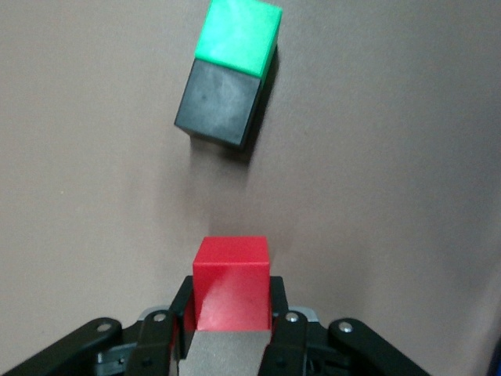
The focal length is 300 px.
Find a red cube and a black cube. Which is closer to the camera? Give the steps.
Red cube: at (232, 274), depth ≈ 13.5 cm
Black cube: at (218, 103), depth ≈ 15.7 cm
Depths: 13.5 < 15.7
Answer: red cube
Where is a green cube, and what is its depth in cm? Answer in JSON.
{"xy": [237, 35], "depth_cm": 15.5}
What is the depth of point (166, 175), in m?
0.191
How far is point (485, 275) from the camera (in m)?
0.186
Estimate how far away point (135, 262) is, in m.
0.194
